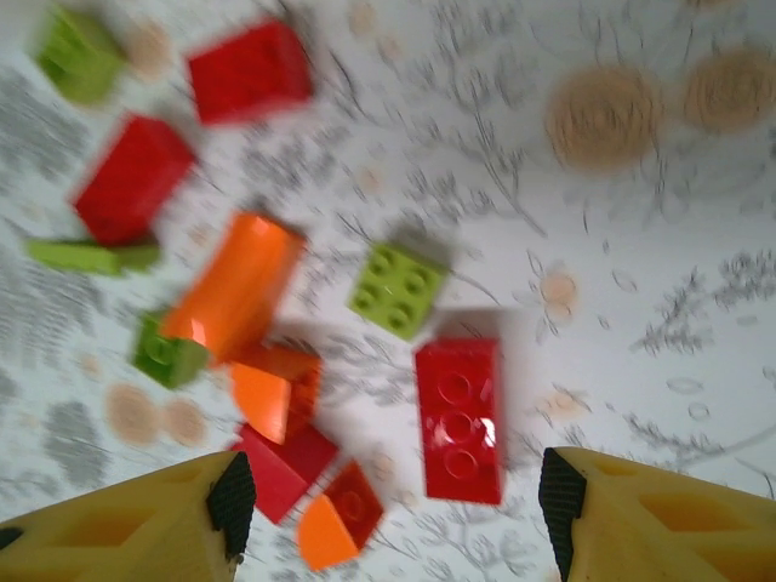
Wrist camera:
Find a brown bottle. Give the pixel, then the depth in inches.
brown bottle not found
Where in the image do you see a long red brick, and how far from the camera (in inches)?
(457, 418), 7.3 inches
